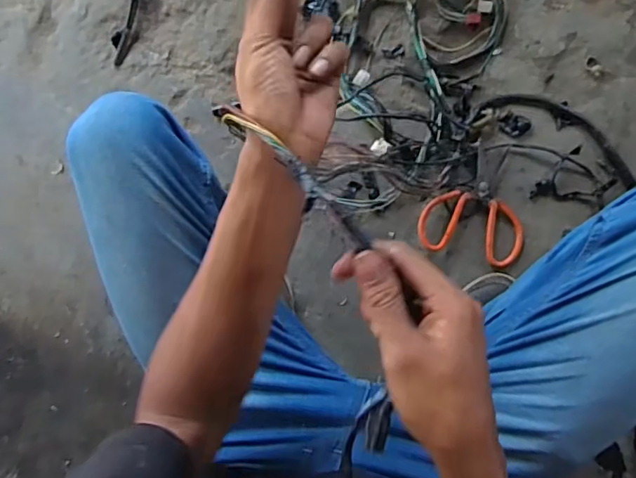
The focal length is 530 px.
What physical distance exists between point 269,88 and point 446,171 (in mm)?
467

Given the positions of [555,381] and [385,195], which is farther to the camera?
[385,195]

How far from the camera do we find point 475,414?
0.305m

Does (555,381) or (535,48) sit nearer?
(555,381)

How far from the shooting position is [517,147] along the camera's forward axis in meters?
0.766

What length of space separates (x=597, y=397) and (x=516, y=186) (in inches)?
15.19

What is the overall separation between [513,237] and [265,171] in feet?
1.673

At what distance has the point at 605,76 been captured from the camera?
0.760m

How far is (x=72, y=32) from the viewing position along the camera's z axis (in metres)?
0.894

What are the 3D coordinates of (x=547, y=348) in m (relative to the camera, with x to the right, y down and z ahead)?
(0.205, 0.098, 0.471)

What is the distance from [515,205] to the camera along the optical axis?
0.775 m

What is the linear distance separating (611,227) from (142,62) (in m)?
0.740

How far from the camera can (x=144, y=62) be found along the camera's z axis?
0.871 meters

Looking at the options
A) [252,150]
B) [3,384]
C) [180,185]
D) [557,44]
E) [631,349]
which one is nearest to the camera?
[252,150]

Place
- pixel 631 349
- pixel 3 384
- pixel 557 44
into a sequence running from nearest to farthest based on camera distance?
pixel 631 349
pixel 557 44
pixel 3 384

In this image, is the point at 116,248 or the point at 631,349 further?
the point at 116,248

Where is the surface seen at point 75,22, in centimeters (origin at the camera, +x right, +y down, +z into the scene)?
(-41.2, -36.8, 89.6)

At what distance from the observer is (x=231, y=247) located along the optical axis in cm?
39.9

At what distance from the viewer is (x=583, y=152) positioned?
0.753 meters

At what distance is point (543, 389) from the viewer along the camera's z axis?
18.53 inches

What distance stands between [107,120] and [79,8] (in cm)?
55.6

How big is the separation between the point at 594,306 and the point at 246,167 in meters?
0.314

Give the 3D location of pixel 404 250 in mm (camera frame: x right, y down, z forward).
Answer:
(55, 7, 333)
